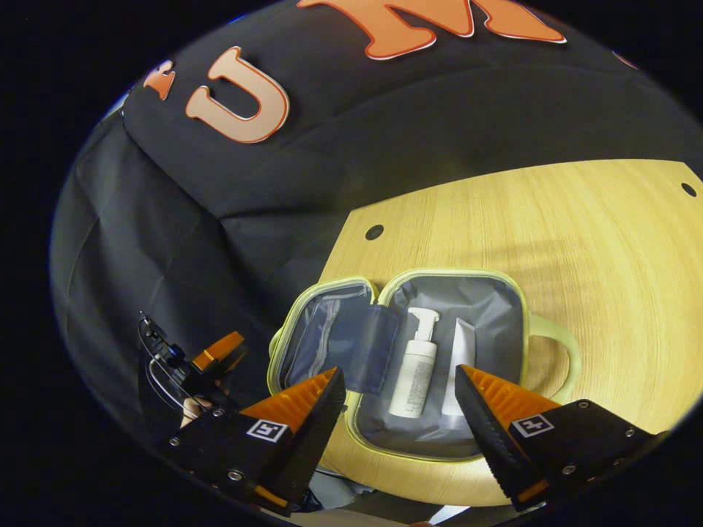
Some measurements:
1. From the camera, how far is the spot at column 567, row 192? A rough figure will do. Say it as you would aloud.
Twelve inches.
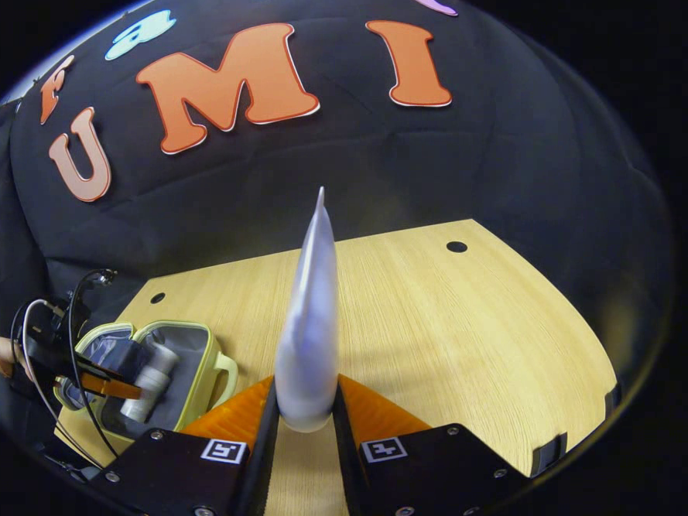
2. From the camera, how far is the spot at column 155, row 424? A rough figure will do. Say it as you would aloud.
Nine inches.
